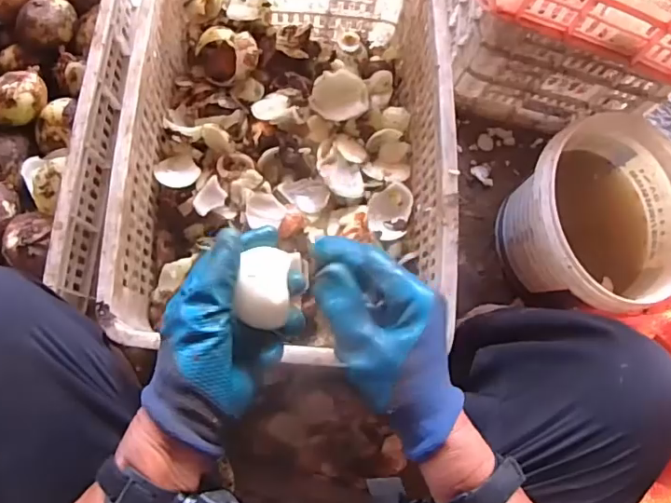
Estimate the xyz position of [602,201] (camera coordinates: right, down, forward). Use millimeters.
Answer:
(346, -62, 681)

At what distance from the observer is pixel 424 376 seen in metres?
0.34

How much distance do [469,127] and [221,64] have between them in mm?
363

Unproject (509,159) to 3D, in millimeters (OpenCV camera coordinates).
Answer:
(247, -127, 774)

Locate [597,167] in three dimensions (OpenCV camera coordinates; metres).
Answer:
(0.345, -0.107, 0.689)

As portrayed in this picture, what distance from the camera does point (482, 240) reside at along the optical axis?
0.76 metres

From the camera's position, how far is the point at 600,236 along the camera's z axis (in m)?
0.67

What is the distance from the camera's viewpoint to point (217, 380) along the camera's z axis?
34.5cm

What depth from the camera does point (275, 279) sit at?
364 mm

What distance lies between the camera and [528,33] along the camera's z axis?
23.36 inches

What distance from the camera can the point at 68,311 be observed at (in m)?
0.40

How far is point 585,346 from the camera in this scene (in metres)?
0.42

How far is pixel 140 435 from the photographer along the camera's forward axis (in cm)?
32.7
